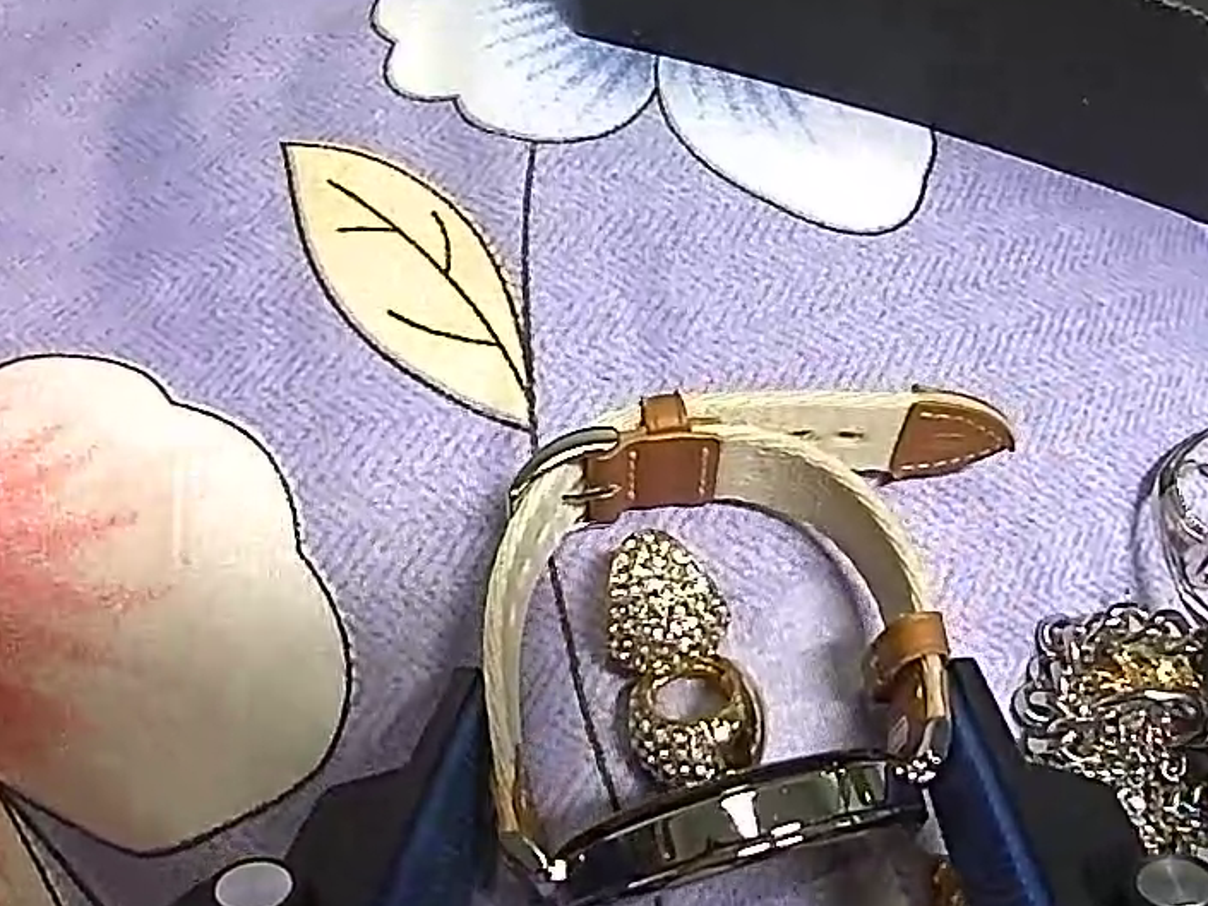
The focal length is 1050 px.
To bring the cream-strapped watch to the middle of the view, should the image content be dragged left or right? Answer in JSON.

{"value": "left"}

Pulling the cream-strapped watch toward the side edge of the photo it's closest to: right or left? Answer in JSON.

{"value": "right"}

